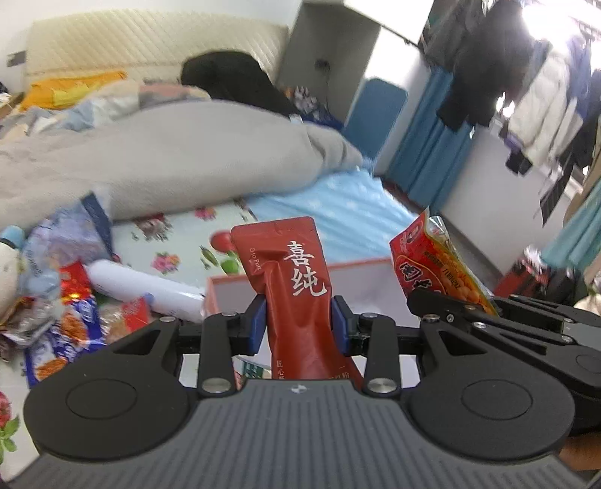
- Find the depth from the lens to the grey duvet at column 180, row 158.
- 0.629 m.
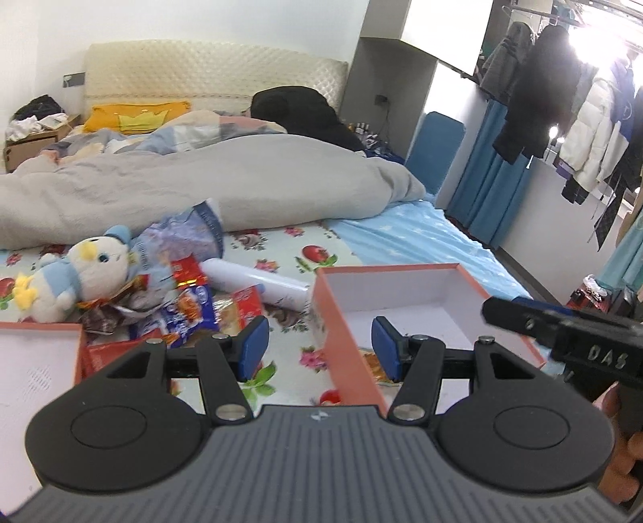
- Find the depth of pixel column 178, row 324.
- 0.448 m.
